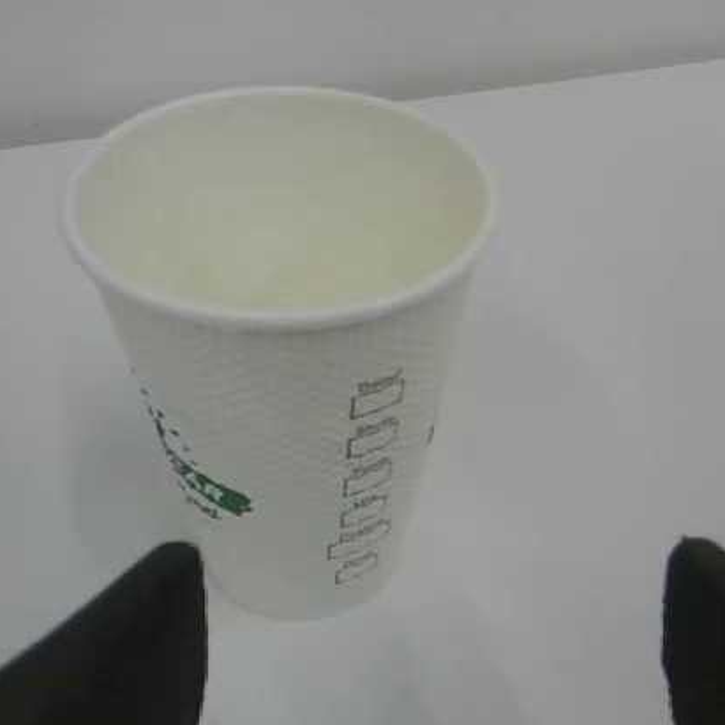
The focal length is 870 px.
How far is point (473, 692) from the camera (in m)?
0.22
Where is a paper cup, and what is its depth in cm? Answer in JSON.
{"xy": [291, 396], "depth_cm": 16.0}
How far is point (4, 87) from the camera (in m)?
0.41
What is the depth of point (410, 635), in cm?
23.4
